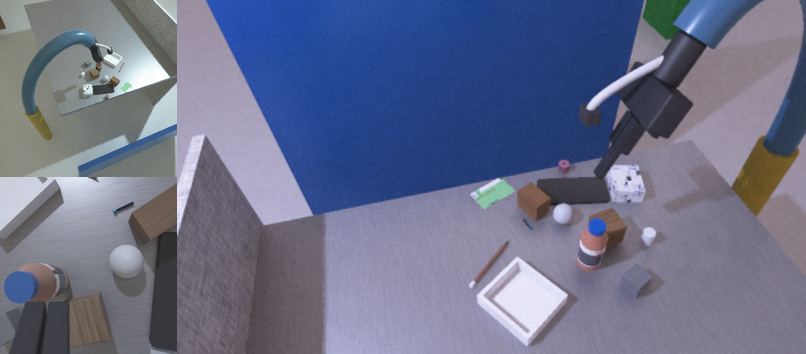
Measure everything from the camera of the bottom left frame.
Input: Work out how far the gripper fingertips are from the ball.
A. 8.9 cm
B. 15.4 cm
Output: B. 15.4 cm
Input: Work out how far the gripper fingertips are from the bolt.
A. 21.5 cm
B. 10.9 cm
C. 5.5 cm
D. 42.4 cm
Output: A. 21.5 cm
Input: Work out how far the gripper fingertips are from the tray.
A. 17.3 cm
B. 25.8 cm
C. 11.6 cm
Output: B. 25.8 cm
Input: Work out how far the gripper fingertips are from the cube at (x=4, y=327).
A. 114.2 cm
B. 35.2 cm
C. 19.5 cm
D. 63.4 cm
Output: C. 19.5 cm
